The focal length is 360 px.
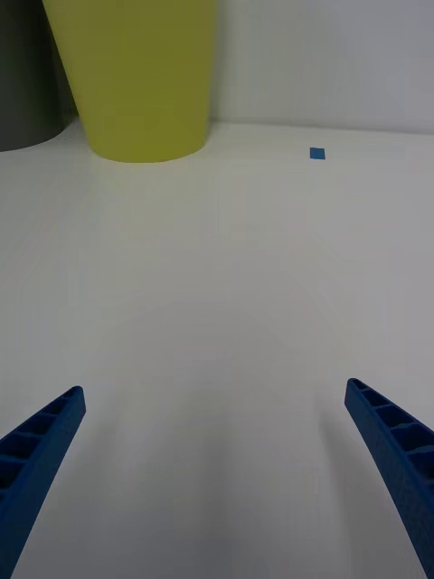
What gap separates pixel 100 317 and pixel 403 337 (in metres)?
0.199

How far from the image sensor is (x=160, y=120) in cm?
39.7

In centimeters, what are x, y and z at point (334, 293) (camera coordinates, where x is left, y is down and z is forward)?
(-8.8, 0.1, 25.8)

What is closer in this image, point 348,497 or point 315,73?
point 348,497

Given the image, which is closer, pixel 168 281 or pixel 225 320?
pixel 225 320

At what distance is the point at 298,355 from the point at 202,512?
103mm

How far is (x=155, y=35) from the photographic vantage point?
33.6 cm

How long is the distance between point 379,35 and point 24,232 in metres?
0.496

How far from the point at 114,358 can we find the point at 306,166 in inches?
13.25

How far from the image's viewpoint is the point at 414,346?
0.731 ft

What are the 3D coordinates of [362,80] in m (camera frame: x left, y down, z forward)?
(-0.209, -0.297, 0.492)

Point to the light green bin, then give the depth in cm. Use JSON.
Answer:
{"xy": [136, 72], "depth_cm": 35.6}

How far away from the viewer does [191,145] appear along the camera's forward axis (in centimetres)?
44.3

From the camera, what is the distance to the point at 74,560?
0.139 m

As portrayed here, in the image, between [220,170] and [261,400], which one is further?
[220,170]

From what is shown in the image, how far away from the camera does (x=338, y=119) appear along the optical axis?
1.743ft

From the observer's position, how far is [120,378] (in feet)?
0.663

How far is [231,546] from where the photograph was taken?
0.143 m
